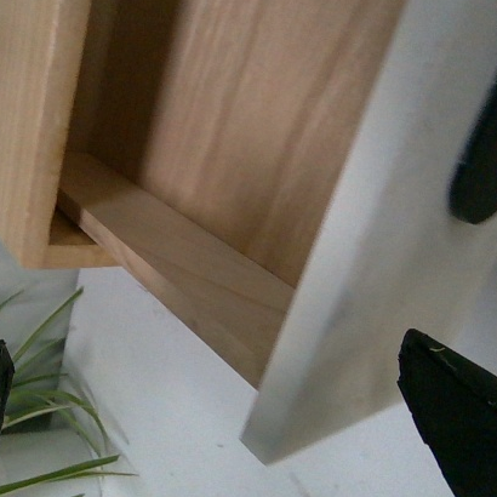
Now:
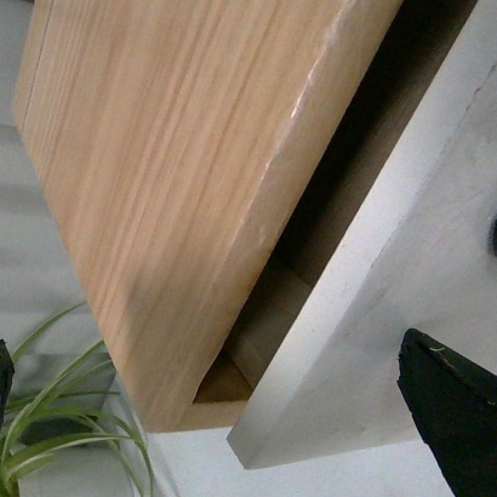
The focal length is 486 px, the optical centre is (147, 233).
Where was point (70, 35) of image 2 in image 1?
out of view
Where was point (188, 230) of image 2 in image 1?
[23, 132]
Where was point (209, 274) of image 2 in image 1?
[33, 149]
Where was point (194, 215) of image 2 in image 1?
[24, 121]
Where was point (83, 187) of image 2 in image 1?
out of view
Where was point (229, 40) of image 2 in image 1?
[26, 14]
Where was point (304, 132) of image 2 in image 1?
[61, 52]
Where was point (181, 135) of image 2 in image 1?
[13, 78]
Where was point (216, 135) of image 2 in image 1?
[27, 70]
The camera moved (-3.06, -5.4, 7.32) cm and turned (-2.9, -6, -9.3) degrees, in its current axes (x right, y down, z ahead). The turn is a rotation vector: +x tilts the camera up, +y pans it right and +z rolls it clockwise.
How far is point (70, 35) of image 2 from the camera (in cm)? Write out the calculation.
Same point in image 1: out of view, so can't triangulate
Depth: about 22.3 cm
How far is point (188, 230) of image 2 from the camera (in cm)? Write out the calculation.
Same point in image 1: (23, 132)
Lens distortion: small
Corrected for the turn = (23, 132) rotated by (2.9, 6, 9.3) degrees = (94, 94)
Parallax in y = 94 - 230 = -136 px
Pixels from centre = 94 - 233 = -139 px
Depth = (focal length * move down - pixels from centre * move ahead) / parallax = (486 * (-5.4) - (-139) * 7.32) / (-136) = (-2624.4 - (-1017.48)) / (-136) = -1606.92 / (-136) = 11.8 cm
